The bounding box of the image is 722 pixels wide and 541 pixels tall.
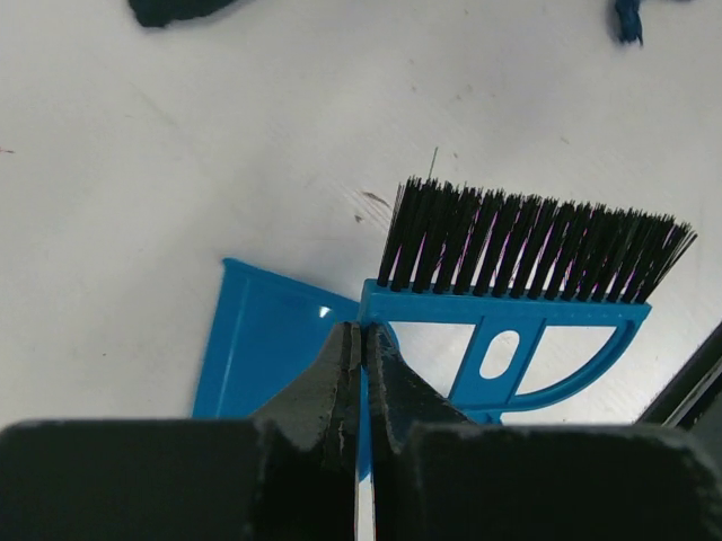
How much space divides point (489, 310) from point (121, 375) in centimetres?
23.5

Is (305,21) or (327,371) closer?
(327,371)

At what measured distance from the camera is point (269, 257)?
0.967ft

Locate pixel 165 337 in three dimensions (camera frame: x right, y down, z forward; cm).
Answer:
(-11.4, 4.0, 29.1)

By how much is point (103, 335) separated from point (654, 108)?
1.219 ft

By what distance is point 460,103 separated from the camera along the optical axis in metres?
0.299

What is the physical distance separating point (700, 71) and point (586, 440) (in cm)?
37.5

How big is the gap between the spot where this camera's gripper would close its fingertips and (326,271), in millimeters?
153

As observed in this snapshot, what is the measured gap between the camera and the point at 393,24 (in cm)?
29.2

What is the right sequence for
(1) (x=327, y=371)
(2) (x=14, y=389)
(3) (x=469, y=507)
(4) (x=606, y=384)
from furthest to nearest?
(4) (x=606, y=384), (2) (x=14, y=389), (1) (x=327, y=371), (3) (x=469, y=507)

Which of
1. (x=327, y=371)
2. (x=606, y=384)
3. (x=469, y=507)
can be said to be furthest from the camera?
(x=606, y=384)

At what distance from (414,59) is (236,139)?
117mm

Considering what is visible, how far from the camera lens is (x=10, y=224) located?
0.913 ft

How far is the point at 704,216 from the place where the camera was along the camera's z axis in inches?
12.53

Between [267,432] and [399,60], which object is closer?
[267,432]

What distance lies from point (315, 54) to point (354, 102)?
0.036 metres

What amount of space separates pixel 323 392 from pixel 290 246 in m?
0.211

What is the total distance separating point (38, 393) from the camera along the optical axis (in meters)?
0.285

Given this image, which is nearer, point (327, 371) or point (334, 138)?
point (327, 371)

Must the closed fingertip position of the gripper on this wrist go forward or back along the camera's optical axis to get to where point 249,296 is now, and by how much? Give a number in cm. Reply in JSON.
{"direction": "forward", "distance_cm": 14.4}

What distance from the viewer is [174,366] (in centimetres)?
29.3

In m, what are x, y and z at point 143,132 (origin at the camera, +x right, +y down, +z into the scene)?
(-0.123, -0.079, 0.283)

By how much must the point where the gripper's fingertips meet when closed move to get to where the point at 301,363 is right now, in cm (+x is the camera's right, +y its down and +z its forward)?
(-4.0, 3.7, 15.0)

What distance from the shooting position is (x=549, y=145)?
30.6 cm

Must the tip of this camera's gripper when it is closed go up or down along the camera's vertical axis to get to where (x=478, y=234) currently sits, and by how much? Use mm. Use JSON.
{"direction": "up", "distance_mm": 30}

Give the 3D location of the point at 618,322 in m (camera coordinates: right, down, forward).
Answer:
(0.088, 0.018, 0.160)

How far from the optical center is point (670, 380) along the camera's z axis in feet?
1.069
